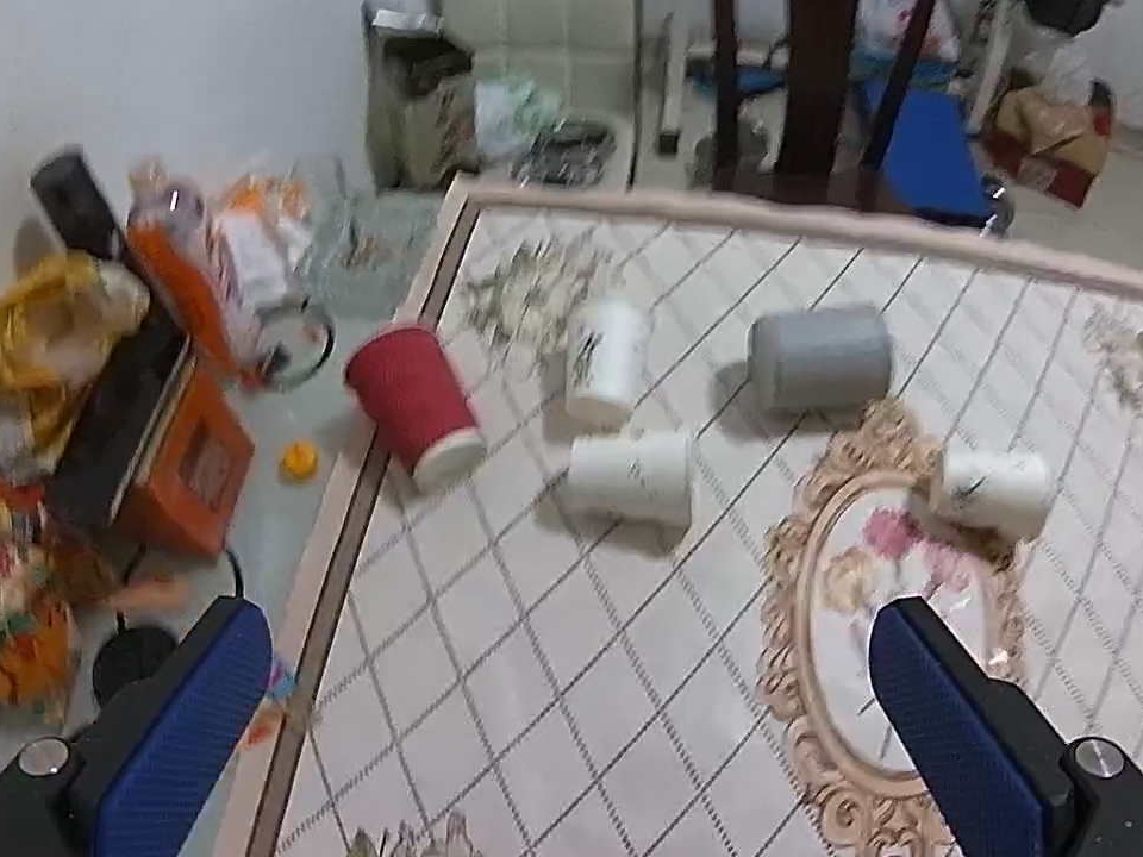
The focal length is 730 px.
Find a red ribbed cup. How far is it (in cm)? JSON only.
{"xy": [414, 406], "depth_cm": 51.1}
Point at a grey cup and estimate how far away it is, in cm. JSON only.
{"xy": [819, 358], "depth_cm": 51.7}
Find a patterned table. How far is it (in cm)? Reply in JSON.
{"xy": [680, 773], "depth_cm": 40.9}
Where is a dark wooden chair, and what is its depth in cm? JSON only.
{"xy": [823, 47], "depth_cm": 110.8}
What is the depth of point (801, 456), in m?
0.548
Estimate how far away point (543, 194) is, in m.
0.749
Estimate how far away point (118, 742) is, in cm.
7.2
